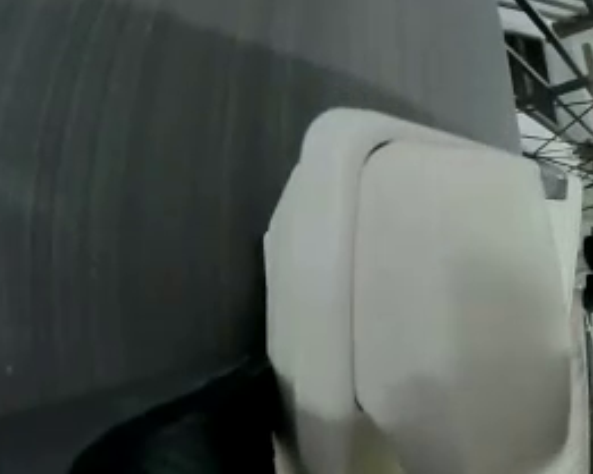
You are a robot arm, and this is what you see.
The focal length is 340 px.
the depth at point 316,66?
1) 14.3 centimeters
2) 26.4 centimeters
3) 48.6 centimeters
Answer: 1)
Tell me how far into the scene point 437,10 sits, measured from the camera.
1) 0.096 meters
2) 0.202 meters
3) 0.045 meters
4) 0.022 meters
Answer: 2)
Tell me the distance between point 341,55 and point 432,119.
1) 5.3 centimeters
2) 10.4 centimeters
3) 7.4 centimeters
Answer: 3)
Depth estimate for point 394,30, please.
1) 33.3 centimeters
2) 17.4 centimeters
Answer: 2)
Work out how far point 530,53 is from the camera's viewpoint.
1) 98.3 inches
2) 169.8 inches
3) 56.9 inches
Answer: 1)
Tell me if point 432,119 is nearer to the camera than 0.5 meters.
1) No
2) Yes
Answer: 2)
